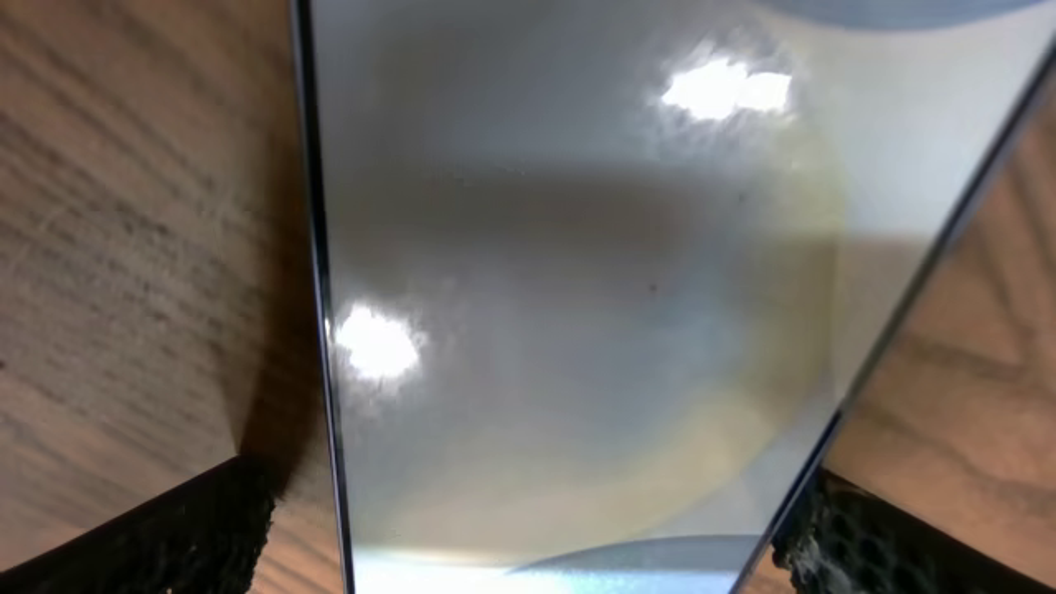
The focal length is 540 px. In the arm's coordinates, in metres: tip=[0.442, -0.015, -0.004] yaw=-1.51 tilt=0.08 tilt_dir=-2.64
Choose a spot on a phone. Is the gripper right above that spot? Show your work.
Phone: pixel (644, 188)
Where the gripper would land: (523, 476)
Offset right in the picture: about 0.015 m
Offset up in the picture: about 0.054 m
Picture right, in the arm's axes = (cos(yaw), sin(yaw)) = (cos(-1.51), sin(-1.51)) = (0.061, -0.998)
Picture up, in the arm's axes = (-sin(yaw), cos(yaw)) = (0.998, 0.061)
Move = offset right * picture right + offset up * picture up = 0.015 * (0.061, -0.998) + 0.054 * (0.998, 0.061) = (0.055, -0.012) m
New position = tip + move = (0.442, -0.015) + (0.055, -0.012) = (0.497, -0.027) m
Length of the move = sqrt(0.055^2 + (-0.012)^2) = 0.056 m
Lined up (within 0.02 m)? 0.056 >= 0.02, so no
